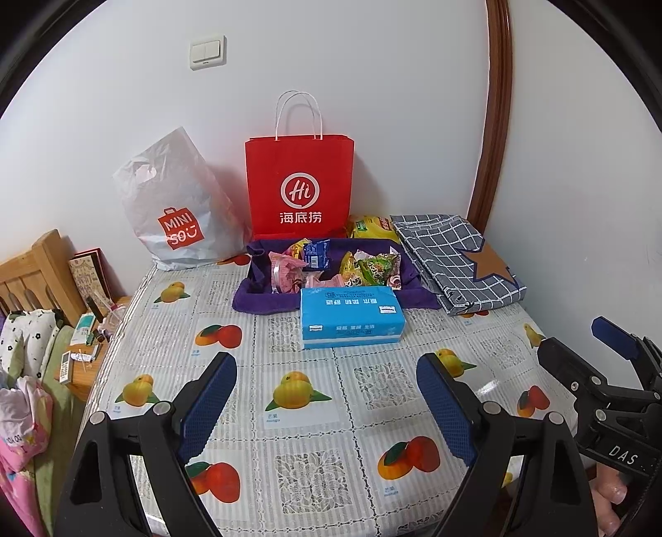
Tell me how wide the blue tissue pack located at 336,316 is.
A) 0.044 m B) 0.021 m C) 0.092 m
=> C
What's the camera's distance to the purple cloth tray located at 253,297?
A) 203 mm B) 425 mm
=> B
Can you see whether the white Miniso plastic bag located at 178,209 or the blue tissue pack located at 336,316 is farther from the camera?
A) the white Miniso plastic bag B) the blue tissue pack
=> A
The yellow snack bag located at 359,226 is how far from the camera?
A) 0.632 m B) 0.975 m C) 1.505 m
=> A
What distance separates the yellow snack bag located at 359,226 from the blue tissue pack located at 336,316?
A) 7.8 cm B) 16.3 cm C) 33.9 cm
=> C
